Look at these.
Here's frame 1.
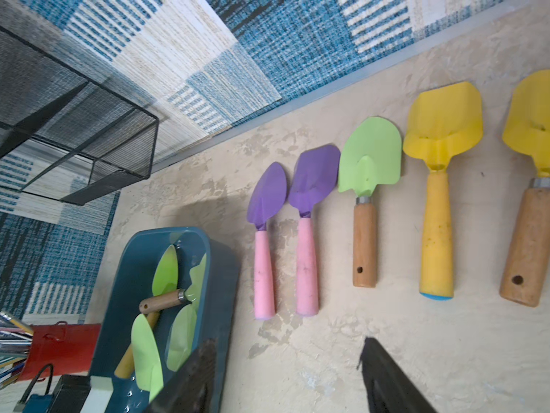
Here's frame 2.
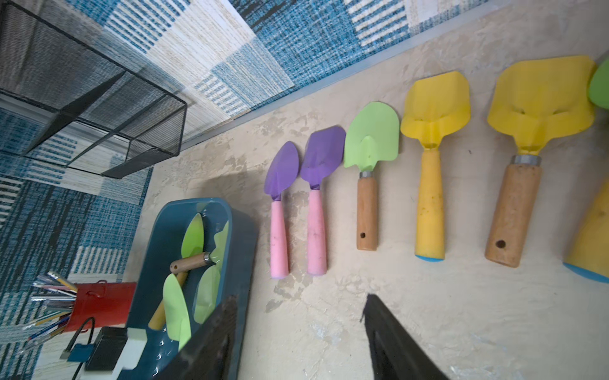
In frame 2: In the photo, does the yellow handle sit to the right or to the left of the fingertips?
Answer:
right
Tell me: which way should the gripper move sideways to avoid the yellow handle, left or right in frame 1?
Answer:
left
